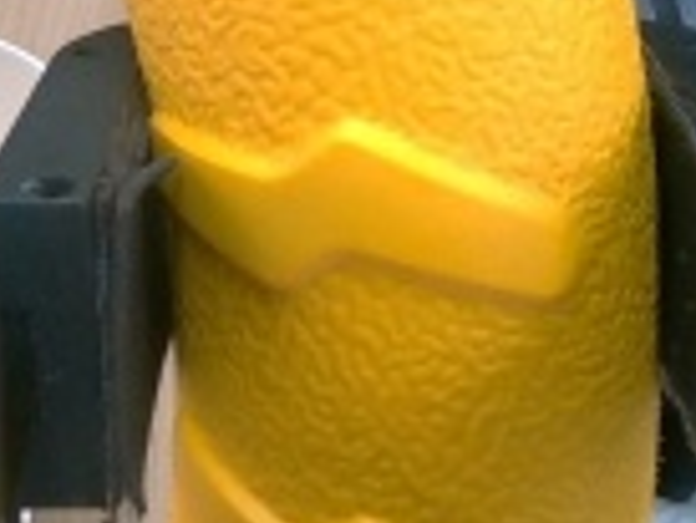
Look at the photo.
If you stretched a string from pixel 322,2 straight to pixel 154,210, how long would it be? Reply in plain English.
I'd say 0.022 m.

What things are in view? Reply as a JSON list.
["yellow textured object", "dark gripper jaw on the left", "dark gripper jaw on the right"]

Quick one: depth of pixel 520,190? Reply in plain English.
Looks like 0.082 m.

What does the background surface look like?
Little of it shows, but it looks pale brown at the top left.

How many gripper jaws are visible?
There are two gripper jaws, one on each side.

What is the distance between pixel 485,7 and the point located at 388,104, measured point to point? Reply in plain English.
Around 0.010 m, point to point.

